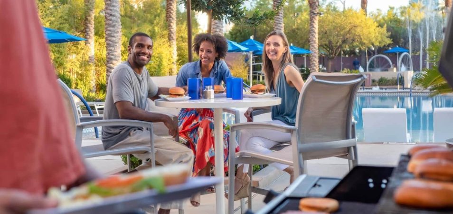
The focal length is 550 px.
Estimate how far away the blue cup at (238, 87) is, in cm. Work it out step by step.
Edges: (237, 77), (237, 99)
Actual size ~ 16.5 cm
Apparent size = 99 - 77 = 22 px
Depth = focal length * actual size / apparent size = 550 * 16.5 / 22 = 412.5 cm
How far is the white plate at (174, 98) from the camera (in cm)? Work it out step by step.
Edges: (159, 97), (190, 98)
Actual size ~ 22.1 cm
Apparent size = sqrt((190 - 159)**2 + (98 - 97)**2) = 31 px
Depth = focal length * actual size / apparent size = 550 * 22.1 / 31 = 392.1 cm
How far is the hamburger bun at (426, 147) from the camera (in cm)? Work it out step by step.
Edges: (408, 155), (444, 146)
Actual size ~ 9.7 cm
Apparent size = sqrt((444 - 408)**2 + (155 - 146)**2) = 37 px
Depth = focal length * actual size / apparent size = 550 * 9.7 / 37 = 144.2 cm
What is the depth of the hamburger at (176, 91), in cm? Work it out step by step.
Edges: (168, 91), (185, 91)
Actual size ~ 12.8 cm
Apparent size = 185 - 168 = 17 px
Depth = focal length * actual size / apparent size = 550 * 12.8 / 17 = 414.1 cm
